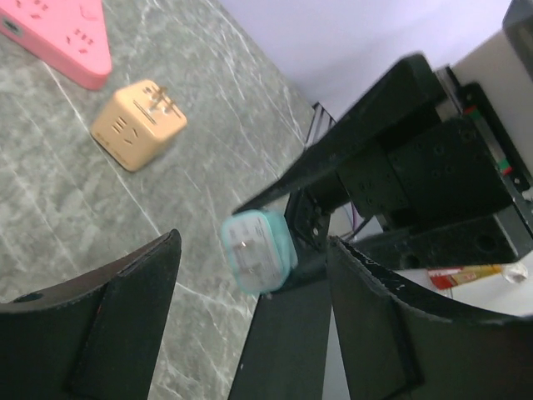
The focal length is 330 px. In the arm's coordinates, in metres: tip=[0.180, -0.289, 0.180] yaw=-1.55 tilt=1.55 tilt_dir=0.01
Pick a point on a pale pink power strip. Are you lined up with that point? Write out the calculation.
Pale pink power strip: at (63, 31)
Where the gripper would land if it went straight down: (112, 324)
Gap right in the image ≈ -0.131 m
Gap up in the image ≈ 0.223 m
Image right, in the arm's axes = (cos(yaw), sin(yaw)) = (cos(-1.55), sin(-1.55)) = (0.021, -1.000)
Image up, in the arm's axes = (-sin(yaw), cos(yaw)) = (1.000, 0.021)
Move = gap right · image right + gap up · image up = -0.131 · (0.021, -1.000) + 0.223 · (1.000, 0.021) = (0.220, 0.136) m
Target = tip + move = (0.180, -0.289) + (0.220, 0.136) = (0.400, -0.153) m
Length of the move = √(0.220² + 0.136²) = 0.259 m
Lined up (within 0.02 m)? 0.259 ≥ 0.02, so no
